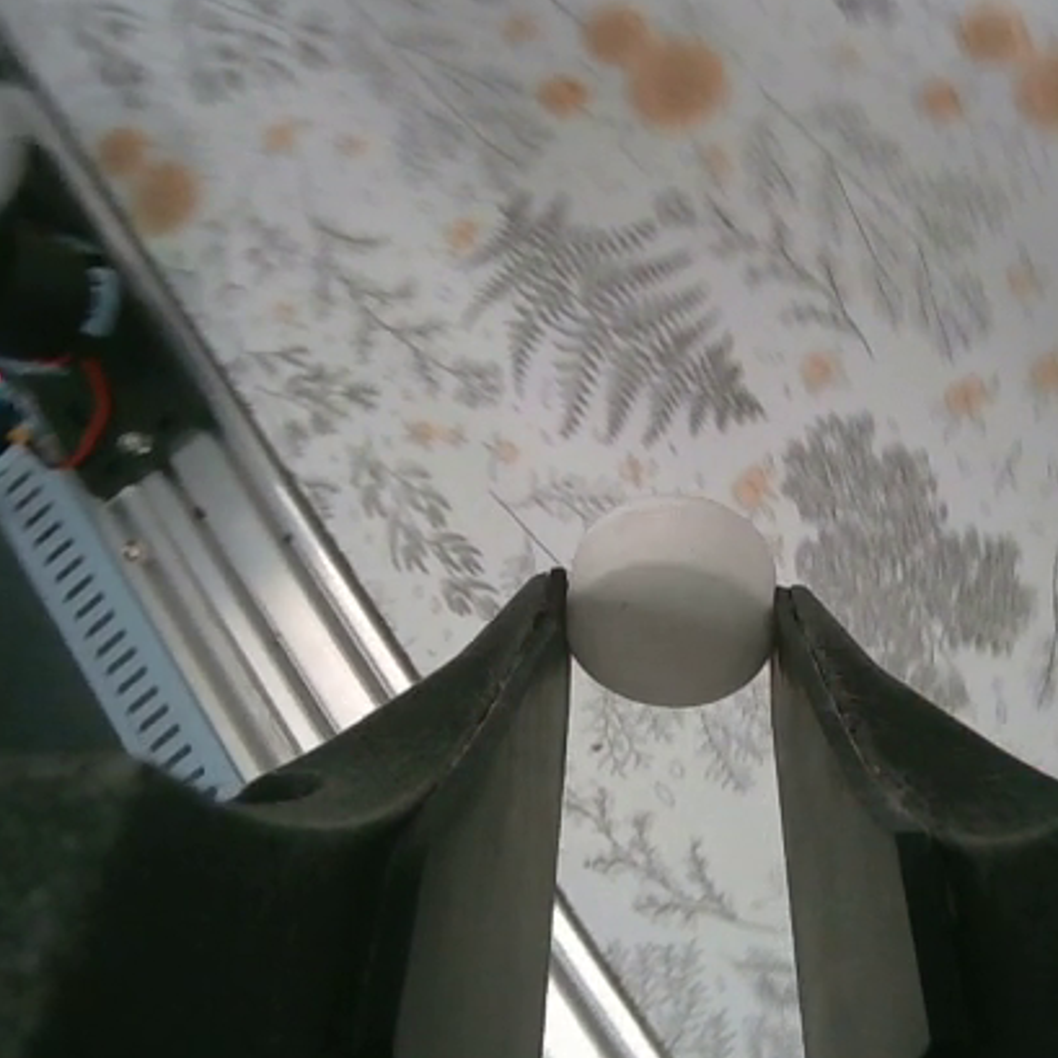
Seen from the camera, the small white bottle cap at pixel (671, 572) lies at a depth of 0.134 metres.
From the image, the width of the small white bottle cap at pixel (671, 572) is estimated at 0.028 metres.
